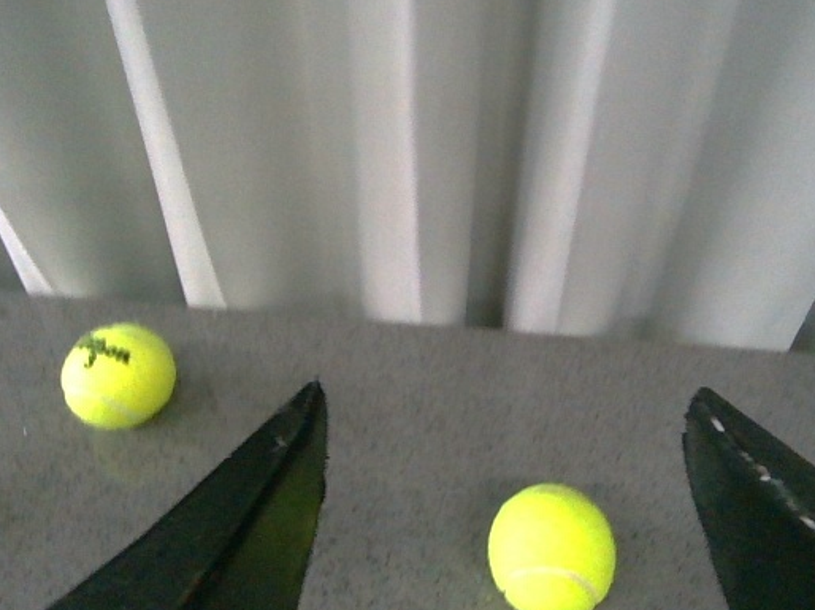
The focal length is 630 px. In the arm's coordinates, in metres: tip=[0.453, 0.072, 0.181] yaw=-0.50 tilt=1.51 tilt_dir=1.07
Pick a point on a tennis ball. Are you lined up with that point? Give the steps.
Tennis ball: pixel (550, 550)
Where the gripper would land if lowered vertically: below the image
Offset right in the image ≈ 0.042 m
Offset up in the image ≈ 0.109 m
Image right, in the arm's axes = (cos(yaw), sin(yaw)) = (cos(-0.50), sin(-0.50)) = (0.878, -0.479)
Image up, in the arm's axes = (-sin(yaw), cos(yaw)) = (0.479, 0.878)
Move = offset right * image right + offset up * image up = 0.042 * (0.878, -0.479) + 0.109 * (0.479, 0.878) = (0.089, 0.076) m
Target = tip + move = (0.453, 0.072) + (0.089, 0.076) = (0.542, 0.148) m
Length of the move = sqrt(0.089^2 + 0.076^2) = 0.117 m
Lined up (within 0.02 m)? 0.117 >= 0.02, so no
